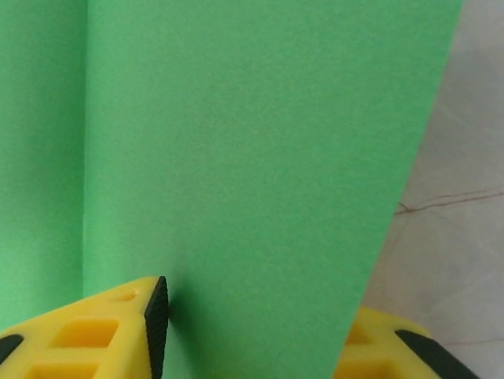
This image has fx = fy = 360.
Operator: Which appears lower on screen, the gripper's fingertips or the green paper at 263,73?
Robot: The gripper's fingertips
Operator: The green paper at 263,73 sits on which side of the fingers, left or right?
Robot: Right
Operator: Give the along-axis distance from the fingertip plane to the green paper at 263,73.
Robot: About 0.8 centimetres
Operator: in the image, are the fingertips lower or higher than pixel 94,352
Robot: Higher
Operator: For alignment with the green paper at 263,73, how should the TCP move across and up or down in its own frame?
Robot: Right 1.2 centimetres / up 5.5 centimetres
